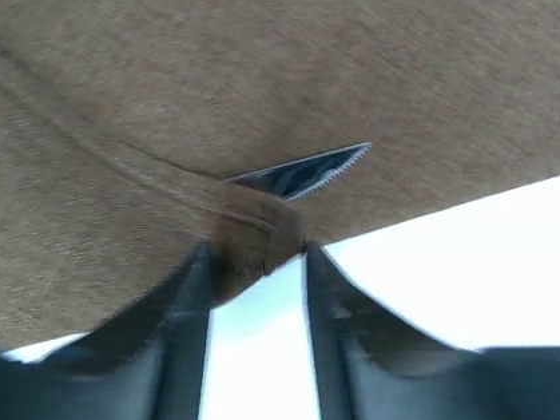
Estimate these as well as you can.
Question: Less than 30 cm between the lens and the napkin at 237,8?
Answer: Yes.

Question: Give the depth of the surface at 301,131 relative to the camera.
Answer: Approximately 17.1 cm.

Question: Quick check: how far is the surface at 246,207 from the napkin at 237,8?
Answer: Approximately 6.2 cm.

